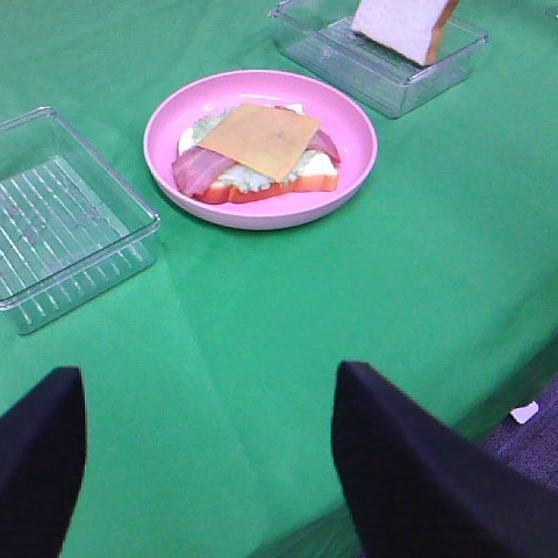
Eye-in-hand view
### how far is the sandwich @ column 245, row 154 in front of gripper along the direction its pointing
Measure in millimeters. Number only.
400

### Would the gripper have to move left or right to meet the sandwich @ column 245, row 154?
right

